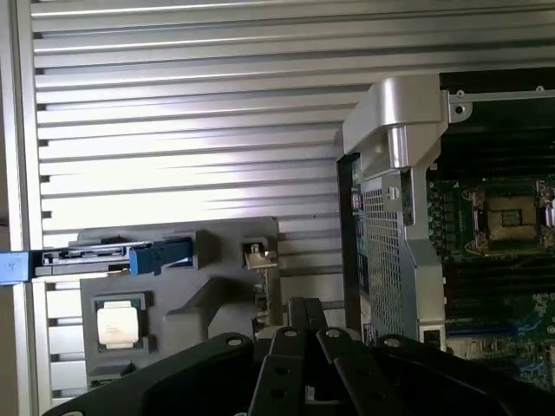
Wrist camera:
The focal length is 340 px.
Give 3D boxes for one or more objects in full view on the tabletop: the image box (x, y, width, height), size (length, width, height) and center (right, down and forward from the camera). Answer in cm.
1. silver computer case: [343, 75, 106, 274], [18.3, 4.5, 16.9], [9.3, 1.2, 29.2] cm

